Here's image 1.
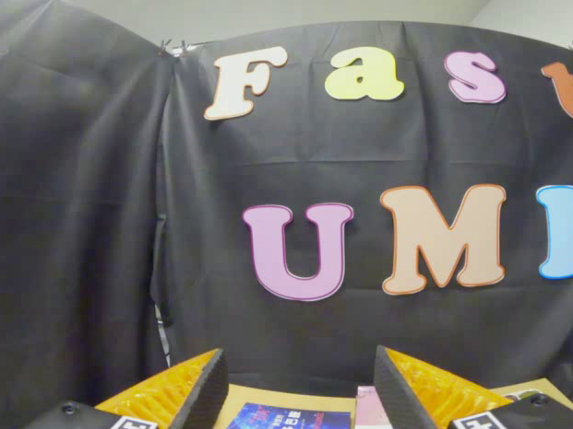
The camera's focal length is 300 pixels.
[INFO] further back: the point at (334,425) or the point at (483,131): The point at (483,131).
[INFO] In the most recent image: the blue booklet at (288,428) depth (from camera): 18.6 inches.
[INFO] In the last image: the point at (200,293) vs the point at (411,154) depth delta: 5.3 inches.
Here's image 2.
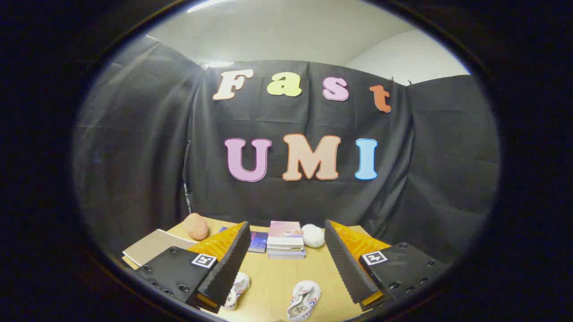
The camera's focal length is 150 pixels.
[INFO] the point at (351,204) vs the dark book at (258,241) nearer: The dark book at (258,241).
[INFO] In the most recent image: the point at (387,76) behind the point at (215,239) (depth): 28.9 inches.
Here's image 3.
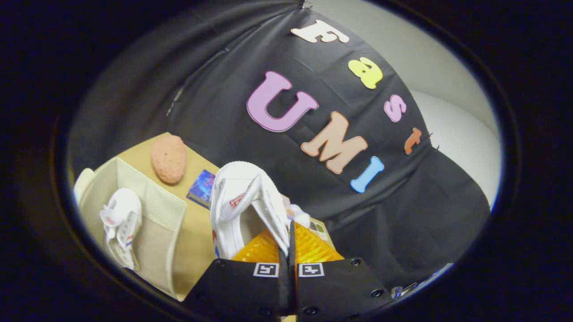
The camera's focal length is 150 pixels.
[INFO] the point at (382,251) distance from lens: 27.0 inches.
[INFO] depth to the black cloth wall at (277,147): 30.2 inches.
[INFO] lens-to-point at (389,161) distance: 35.5 inches.
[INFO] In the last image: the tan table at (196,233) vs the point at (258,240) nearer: The point at (258,240).
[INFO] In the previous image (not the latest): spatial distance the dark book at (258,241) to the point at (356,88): 49.7 inches.
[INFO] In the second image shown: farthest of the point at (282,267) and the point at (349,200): The point at (349,200).
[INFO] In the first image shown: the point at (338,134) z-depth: 32.2 inches.
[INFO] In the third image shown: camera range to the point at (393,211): 33.9 inches.
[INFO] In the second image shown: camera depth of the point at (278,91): 33.8 inches.
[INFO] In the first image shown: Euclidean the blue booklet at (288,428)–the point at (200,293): 21.3 inches.
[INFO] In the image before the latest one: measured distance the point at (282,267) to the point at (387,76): 66.0 inches.
